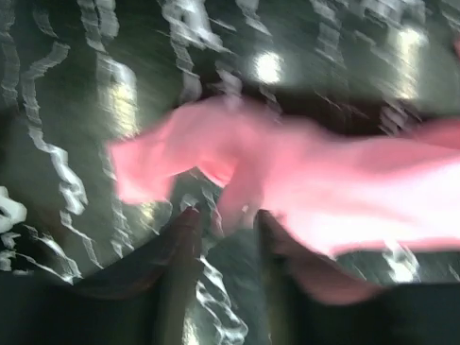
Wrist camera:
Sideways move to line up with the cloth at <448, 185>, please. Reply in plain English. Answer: Roughly 0.144m to the right for the cloth at <448, 185>.
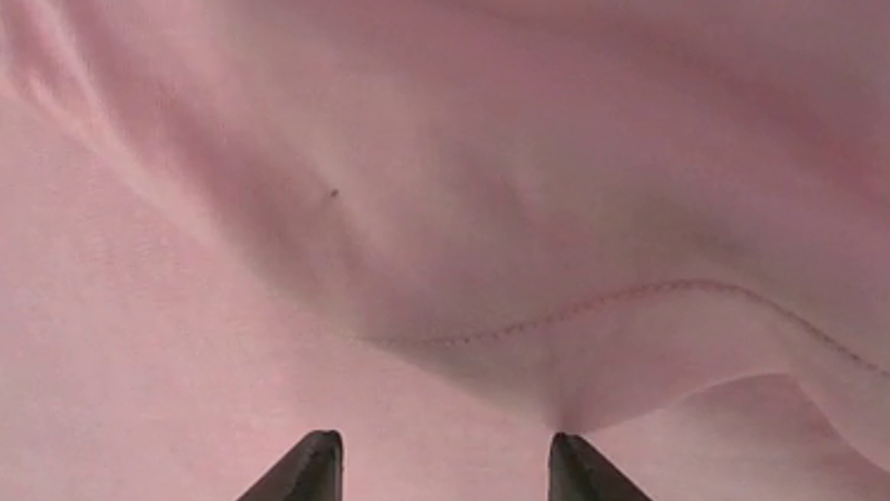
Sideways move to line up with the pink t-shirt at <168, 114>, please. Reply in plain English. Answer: Roughly 0.043m to the left for the pink t-shirt at <168, 114>.
